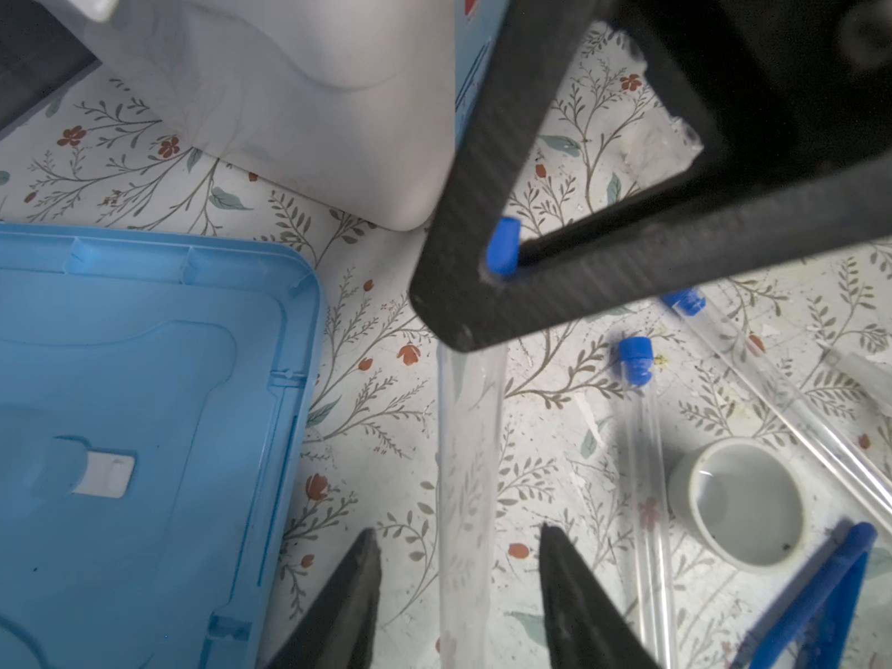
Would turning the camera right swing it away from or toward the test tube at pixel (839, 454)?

toward

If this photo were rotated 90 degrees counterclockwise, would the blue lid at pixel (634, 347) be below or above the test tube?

below

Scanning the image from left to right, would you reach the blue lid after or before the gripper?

after

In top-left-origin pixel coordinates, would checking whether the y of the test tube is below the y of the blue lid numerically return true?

no

